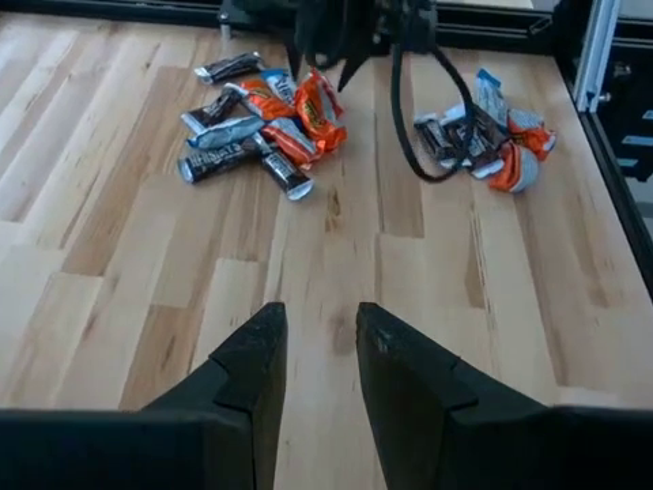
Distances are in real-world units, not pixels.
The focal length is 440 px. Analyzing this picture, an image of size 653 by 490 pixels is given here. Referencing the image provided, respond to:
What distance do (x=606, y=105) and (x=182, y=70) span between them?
0.560 meters

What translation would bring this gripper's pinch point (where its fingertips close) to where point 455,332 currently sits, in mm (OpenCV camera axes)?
(98, 48, 240)

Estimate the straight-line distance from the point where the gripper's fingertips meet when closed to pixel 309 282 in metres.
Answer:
0.253

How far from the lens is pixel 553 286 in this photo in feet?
1.258

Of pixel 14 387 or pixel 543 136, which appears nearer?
pixel 14 387

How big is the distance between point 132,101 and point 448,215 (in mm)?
356

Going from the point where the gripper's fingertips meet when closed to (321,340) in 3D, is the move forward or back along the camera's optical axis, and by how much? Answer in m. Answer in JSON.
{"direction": "forward", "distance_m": 0.225}

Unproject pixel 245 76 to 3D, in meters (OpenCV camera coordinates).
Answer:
(-0.096, -0.197, 0.509)

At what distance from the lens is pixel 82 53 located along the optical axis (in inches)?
20.17

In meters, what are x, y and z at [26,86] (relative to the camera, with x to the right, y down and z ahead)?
(-0.342, -0.181, 0.470)

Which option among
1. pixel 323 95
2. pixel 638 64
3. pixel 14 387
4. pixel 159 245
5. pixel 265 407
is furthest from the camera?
pixel 638 64

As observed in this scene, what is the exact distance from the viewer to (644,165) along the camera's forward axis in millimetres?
701

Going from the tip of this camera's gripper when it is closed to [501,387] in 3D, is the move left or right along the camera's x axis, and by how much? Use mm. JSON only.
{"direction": "right", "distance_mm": 26}

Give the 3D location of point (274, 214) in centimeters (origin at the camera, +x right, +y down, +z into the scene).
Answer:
(-4.9, -2.8, 39.9)

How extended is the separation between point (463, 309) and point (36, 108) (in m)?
0.478

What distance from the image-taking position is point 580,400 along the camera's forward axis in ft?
1.082

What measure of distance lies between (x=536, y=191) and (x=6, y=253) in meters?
0.487

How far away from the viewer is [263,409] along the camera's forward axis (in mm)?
64

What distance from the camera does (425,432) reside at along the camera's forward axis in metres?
0.069

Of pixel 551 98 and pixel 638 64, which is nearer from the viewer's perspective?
pixel 551 98

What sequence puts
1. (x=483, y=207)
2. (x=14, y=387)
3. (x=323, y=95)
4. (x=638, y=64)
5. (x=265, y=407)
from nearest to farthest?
(x=265, y=407)
(x=14, y=387)
(x=483, y=207)
(x=323, y=95)
(x=638, y=64)

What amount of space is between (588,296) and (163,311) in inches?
13.60

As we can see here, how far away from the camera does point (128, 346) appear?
31.5cm

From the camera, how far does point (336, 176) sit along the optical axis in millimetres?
432

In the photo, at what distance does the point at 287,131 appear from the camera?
42.9cm

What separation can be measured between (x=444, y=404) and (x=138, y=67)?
0.556 m

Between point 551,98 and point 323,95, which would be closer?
point 323,95
